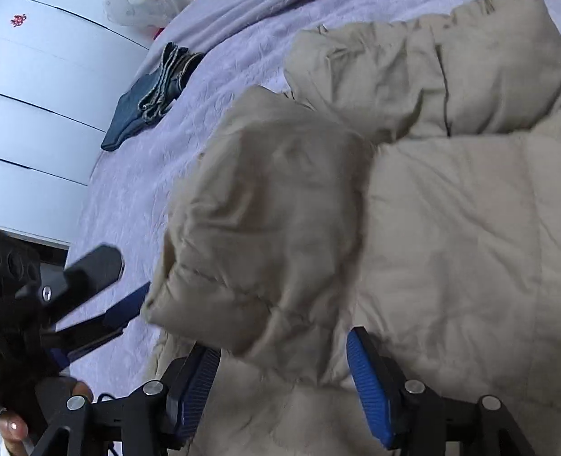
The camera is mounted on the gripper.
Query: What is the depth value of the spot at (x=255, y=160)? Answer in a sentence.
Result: It's roughly 0.138 m from the lens.
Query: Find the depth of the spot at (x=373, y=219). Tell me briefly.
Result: 0.157 m or so.
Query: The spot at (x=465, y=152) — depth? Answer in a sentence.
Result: The spot at (x=465, y=152) sits about 0.138 m away.
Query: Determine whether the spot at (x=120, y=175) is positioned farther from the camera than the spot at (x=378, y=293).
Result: Yes.
